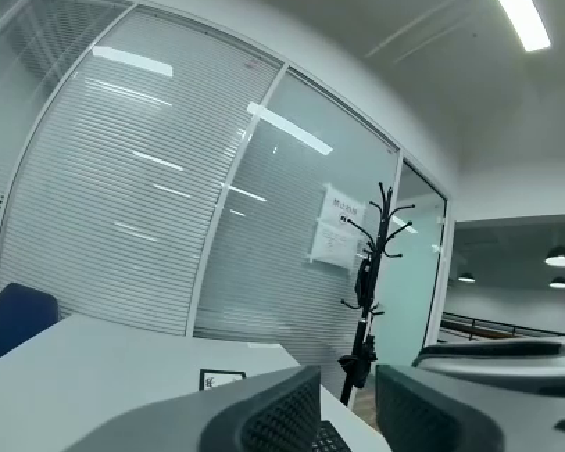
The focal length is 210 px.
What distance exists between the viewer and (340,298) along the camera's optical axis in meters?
1.220

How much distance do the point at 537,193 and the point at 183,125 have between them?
106.51 inches

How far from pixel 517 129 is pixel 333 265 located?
8.507 feet

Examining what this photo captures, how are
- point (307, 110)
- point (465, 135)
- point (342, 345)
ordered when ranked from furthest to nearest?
point (465, 135) → point (307, 110) → point (342, 345)

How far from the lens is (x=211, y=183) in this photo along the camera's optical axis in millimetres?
1053

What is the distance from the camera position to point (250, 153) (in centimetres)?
114.3

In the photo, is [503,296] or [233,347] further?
[503,296]

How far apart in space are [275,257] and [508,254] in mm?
6284

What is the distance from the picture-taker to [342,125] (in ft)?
4.529

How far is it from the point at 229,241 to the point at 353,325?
935 millimetres

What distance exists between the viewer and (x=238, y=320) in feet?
3.326

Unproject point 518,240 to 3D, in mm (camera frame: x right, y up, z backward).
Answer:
(5586, -109, -3006)

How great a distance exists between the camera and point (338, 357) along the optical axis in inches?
45.73

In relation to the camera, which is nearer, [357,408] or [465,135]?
[357,408]

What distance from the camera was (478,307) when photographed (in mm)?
3782

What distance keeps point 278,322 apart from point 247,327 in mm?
166

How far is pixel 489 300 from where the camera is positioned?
3.551 m

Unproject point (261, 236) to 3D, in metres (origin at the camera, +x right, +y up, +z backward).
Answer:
(-0.108, -0.053, -1.112)

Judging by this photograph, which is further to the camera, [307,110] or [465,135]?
[465,135]

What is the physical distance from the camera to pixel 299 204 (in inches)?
47.37

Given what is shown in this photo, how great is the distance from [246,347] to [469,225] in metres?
2.412

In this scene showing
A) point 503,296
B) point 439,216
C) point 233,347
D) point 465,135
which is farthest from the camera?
point 503,296

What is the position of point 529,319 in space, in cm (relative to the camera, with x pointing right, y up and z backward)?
(575.7, -209.7, -239.2)
